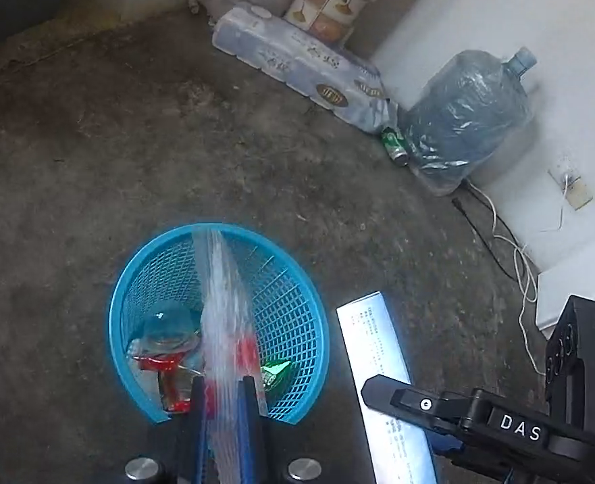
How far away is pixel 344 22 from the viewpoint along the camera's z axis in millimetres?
1050

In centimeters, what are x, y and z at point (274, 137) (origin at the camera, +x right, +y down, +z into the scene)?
(-4.7, -23.9, 93.1)

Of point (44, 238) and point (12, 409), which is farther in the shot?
point (44, 238)

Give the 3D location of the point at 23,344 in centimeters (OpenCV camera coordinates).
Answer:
(-38.3, 13.8, 48.0)

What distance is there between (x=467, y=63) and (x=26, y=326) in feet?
3.653

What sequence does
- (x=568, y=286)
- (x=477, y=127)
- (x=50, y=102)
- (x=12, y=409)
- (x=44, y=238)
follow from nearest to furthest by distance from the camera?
1. (x=12, y=409)
2. (x=44, y=238)
3. (x=50, y=102)
4. (x=477, y=127)
5. (x=568, y=286)

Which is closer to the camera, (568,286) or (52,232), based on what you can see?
(52,232)

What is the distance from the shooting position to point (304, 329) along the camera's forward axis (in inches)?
19.86

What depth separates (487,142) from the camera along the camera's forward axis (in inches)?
40.19

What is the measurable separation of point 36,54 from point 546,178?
146.0 cm

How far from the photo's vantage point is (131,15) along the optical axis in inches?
35.86

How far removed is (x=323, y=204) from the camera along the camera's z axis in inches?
35.47

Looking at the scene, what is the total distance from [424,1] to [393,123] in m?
0.411

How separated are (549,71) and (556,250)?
1.993 feet

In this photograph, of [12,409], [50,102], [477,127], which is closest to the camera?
[12,409]

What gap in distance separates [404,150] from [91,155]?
78.8cm

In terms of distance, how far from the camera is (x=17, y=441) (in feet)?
1.360

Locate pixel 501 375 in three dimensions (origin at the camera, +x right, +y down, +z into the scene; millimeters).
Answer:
(561, 332, 980)

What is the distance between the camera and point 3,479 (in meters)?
0.378

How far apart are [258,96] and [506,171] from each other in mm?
834

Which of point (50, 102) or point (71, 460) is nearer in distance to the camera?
point (71, 460)

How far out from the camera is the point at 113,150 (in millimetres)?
708

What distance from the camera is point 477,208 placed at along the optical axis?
1.269 metres
